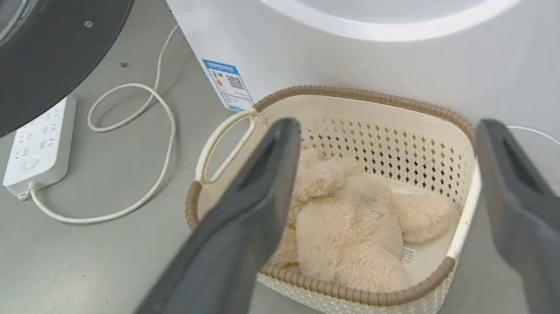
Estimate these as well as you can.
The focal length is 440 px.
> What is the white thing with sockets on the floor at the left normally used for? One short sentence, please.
It is used to plug several electrical devices into one power supply.
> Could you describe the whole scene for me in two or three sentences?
A cream-coloured basket with a brown rim sits on a grey floor, with a fluffy beige plush toy inside it. Two dark gripper fingers are spread open above the basket. Behind it is a large white appliance with an energy-style label, and a white power strip with a curving cable lies to the left.
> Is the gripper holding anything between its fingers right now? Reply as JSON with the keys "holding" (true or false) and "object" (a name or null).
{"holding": false, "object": null}
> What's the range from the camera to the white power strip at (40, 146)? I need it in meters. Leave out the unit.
0.889
